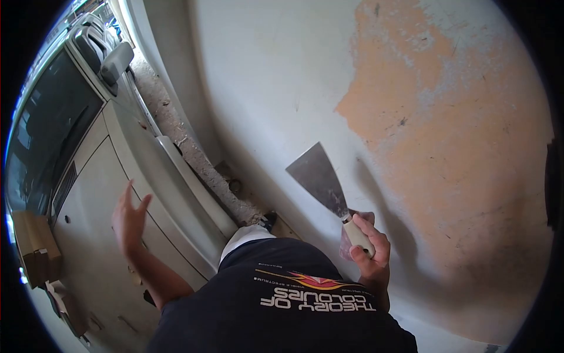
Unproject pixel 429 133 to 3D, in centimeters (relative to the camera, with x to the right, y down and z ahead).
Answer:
(17.3, -5.9, 15.7)

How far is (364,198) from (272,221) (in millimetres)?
1057

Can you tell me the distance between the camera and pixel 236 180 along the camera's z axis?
164.9cm

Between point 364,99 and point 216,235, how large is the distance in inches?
27.59

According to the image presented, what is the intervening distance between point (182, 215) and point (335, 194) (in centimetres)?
55.2

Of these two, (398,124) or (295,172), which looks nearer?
(398,124)

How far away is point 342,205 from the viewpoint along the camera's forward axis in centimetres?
27.2

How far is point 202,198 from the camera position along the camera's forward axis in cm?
76.1

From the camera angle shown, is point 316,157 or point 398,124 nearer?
point 398,124

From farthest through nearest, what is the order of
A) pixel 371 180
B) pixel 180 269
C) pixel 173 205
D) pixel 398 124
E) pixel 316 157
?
1. pixel 173 205
2. pixel 180 269
3. pixel 371 180
4. pixel 316 157
5. pixel 398 124

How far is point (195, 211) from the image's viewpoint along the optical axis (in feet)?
2.18

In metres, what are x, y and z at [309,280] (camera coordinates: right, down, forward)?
(0.044, 0.157, 0.264)

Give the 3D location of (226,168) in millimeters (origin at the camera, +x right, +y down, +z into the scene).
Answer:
(-541, -144, 1670)

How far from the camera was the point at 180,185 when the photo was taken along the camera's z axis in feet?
2.22

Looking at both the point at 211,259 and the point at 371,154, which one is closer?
the point at 371,154

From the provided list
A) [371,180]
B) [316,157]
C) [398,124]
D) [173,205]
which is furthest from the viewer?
[173,205]

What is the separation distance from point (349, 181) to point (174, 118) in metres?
1.99

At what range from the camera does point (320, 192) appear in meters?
0.28

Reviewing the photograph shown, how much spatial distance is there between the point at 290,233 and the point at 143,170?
1.14 m

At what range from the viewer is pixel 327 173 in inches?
10.54

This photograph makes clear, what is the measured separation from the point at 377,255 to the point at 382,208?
0.385 ft

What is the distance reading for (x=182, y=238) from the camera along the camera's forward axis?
0.52 metres

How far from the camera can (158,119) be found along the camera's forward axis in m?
1.54
